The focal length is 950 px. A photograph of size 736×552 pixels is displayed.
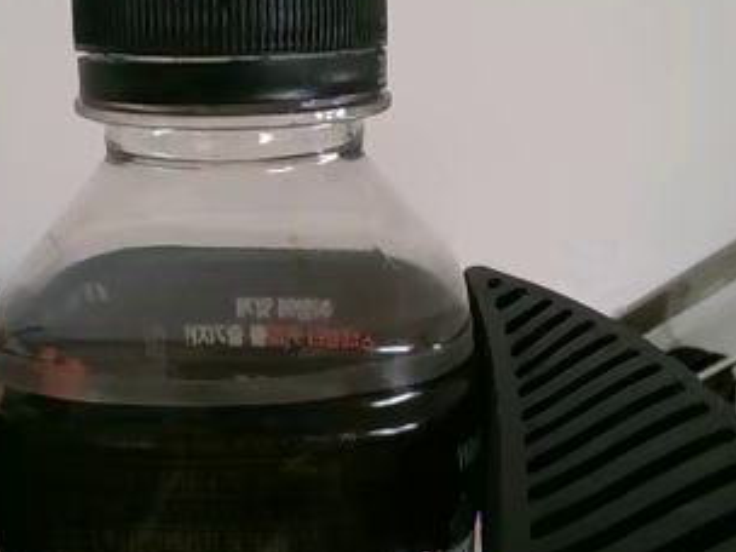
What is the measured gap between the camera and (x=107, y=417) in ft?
0.303

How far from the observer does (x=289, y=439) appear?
92 mm

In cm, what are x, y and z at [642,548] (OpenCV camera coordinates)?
(2.3, 2.3, 8.0)

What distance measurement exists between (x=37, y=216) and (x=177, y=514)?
72.2cm

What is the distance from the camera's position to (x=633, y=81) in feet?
3.192

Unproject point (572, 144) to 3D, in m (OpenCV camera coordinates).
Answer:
(0.223, -0.145, 1.045)

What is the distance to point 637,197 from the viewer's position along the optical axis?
1.283m

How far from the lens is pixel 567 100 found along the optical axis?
94.8cm

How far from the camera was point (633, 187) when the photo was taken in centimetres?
123.7

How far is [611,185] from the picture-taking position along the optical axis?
1206mm

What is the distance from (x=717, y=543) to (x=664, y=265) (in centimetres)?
162.9

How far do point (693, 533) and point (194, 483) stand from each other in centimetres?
4.6

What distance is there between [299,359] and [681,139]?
115.1 cm

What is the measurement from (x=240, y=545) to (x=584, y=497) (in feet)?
0.111

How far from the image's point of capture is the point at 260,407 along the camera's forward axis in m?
0.092

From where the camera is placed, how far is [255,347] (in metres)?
0.095

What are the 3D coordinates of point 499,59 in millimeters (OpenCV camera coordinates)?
(115, -190, 834)
